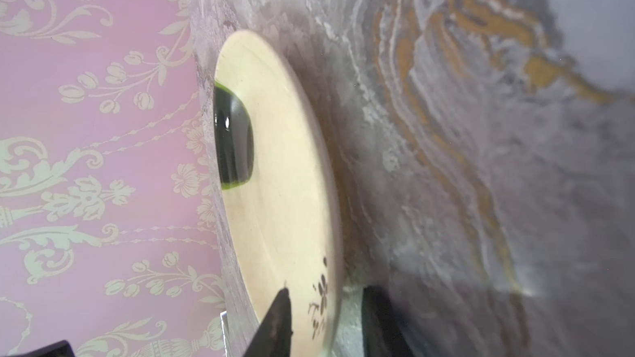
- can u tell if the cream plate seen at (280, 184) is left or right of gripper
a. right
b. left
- b
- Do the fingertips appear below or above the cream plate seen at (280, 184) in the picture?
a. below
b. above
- a
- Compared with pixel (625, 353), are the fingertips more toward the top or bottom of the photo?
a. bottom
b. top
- b
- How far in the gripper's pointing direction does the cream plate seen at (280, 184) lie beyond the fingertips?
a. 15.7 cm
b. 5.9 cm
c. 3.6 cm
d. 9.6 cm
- b
